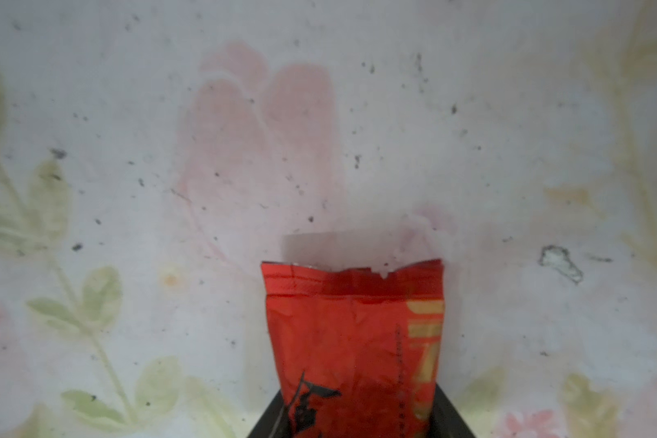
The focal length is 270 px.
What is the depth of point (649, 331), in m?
0.10
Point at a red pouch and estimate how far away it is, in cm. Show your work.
Location: (353, 325)
Edges: (279, 377), (435, 374)
Span in the image = sqrt((435 - 279)^2 + (377 - 374)^2) = 156 px
Physical span ≈ 4.4 cm
Distance from the camera = focal length * physical span / span in the image = 270 * 4.4 / 156 = 7.6 cm
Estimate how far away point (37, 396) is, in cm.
10.9
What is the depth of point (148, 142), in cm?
8.5
